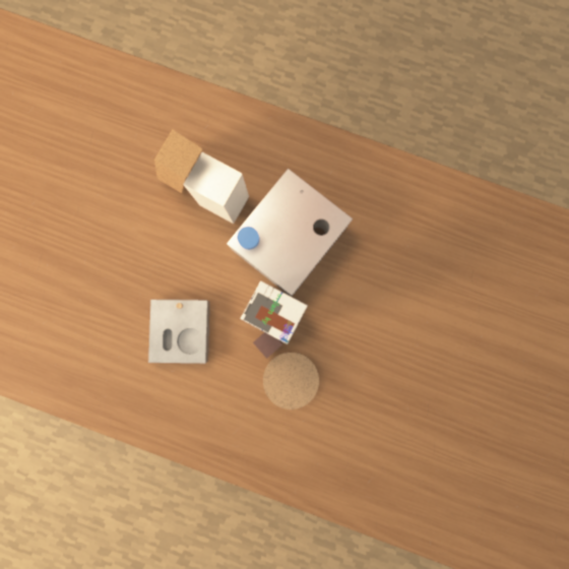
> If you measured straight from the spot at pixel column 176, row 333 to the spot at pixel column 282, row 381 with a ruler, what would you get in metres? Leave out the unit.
0.208
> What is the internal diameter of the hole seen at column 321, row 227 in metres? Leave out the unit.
0.029
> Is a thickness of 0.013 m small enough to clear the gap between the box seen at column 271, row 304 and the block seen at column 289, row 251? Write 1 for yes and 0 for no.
0
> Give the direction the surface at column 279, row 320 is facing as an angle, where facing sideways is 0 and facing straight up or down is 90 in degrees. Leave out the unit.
90
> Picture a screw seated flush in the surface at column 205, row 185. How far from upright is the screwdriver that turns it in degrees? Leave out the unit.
0
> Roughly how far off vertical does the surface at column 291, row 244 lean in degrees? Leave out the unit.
90
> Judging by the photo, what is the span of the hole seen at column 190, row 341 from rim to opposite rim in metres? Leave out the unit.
0.046
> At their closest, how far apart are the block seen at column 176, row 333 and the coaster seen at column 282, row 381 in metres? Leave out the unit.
0.103
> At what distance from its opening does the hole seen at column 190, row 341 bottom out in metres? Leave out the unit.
0.010
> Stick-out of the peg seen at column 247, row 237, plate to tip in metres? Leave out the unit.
0.017
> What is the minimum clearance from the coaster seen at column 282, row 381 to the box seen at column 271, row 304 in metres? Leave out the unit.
0.030
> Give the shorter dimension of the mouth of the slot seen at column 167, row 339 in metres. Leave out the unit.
0.017
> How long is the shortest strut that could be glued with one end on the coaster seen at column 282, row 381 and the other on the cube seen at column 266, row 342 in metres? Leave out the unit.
0.010
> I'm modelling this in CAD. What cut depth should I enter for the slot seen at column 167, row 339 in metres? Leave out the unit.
0.022
